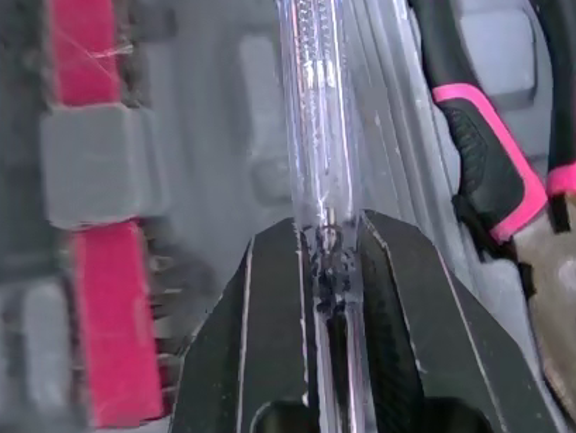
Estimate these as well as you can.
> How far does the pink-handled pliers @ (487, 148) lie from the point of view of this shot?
Along the camera's viewing axis, the pink-handled pliers @ (487, 148) are 14.3 cm out.
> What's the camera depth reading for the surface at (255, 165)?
The photo places the surface at (255, 165) at a depth of 15.4 cm.
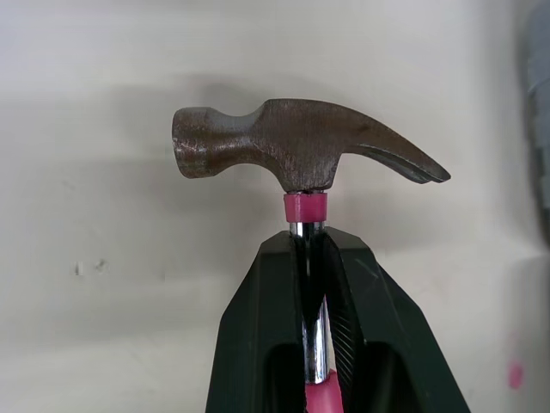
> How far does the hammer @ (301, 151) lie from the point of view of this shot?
Along the camera's viewing axis, the hammer @ (301, 151) is 8.9 cm out.
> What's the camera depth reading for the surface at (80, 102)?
The photo places the surface at (80, 102) at a depth of 11.5 cm.
